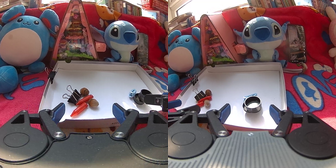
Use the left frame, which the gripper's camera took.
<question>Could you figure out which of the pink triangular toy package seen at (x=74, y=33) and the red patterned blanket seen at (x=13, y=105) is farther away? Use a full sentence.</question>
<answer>Between the red patterned blanket seen at (x=13, y=105) and the pink triangular toy package seen at (x=74, y=33), the one that lies farther from the camera is the pink triangular toy package.</answer>
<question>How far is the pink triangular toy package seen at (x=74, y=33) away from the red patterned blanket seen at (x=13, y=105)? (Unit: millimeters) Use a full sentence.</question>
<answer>Measured in 3D, the distance from the pink triangular toy package seen at (x=74, y=33) to the red patterned blanket seen at (x=13, y=105) is 282 millimetres.</answer>
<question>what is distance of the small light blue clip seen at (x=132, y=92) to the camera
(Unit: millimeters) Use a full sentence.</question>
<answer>The small light blue clip seen at (x=132, y=92) is at a depth of 246 millimetres.</answer>
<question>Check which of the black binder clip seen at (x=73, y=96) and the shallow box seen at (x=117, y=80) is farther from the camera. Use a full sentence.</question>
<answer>Of the black binder clip seen at (x=73, y=96) and the shallow box seen at (x=117, y=80), the more distant from the viewpoint is the shallow box.</answer>
